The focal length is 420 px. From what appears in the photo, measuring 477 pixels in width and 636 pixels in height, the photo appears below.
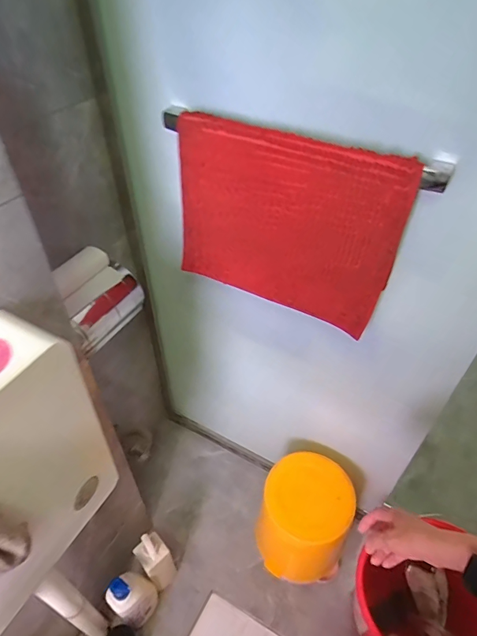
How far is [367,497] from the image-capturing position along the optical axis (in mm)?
1199

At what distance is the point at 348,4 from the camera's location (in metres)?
0.423

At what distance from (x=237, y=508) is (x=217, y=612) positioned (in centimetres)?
28.4

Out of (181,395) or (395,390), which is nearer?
(395,390)

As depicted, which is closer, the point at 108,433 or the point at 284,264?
the point at 284,264

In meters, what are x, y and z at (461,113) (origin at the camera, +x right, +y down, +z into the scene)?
(0.269, -0.247, 0.504)

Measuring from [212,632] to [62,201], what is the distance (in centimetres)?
115.1

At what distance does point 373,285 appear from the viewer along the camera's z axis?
69.8cm

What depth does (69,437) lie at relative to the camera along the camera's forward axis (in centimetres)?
58.4

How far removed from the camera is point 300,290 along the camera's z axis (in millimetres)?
763

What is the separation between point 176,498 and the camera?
52.64 inches

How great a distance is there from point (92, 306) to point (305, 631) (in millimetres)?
1027

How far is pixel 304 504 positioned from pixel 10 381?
81.0cm

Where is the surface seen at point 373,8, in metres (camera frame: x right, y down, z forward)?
(0.125, -0.287, 0.386)

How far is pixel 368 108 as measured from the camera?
59.2 centimetres

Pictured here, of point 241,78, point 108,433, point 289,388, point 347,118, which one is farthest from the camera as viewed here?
point 289,388

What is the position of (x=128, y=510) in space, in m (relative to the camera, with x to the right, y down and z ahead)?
(-0.289, 0.506, 1.095)

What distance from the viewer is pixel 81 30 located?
0.710 m

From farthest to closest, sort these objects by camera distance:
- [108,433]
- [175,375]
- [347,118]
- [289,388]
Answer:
1. [175,375]
2. [289,388]
3. [108,433]
4. [347,118]

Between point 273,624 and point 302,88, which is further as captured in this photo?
point 273,624

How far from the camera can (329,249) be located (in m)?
0.675

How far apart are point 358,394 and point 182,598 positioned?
0.766 m

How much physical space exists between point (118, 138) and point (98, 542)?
948 mm
